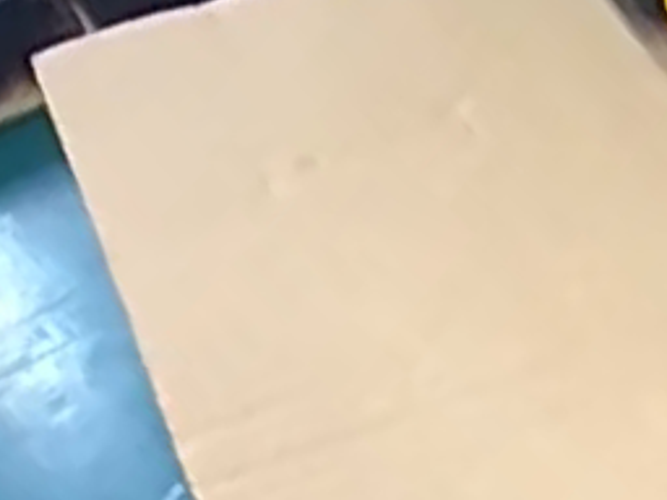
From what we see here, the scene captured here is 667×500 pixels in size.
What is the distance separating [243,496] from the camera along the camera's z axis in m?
0.31

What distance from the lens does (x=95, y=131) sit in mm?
373

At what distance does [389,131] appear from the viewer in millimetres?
372

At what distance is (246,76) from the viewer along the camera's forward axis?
1.250 feet

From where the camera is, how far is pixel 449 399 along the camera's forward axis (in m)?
0.33

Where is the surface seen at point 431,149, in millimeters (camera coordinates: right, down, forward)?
(24, -24, 369)

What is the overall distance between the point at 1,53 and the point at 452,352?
0.18 meters

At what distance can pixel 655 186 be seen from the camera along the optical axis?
35.9 centimetres

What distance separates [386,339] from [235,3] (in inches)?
4.60

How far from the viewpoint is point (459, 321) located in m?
0.34

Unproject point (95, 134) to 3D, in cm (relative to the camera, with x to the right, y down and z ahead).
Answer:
(-5.7, -2.8, 37.2)

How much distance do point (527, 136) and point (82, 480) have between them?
0.14 meters

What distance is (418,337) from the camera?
1.096 feet

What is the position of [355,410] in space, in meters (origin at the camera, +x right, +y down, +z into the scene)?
(0.005, 0.034, 0.321)

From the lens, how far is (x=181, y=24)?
39.7cm
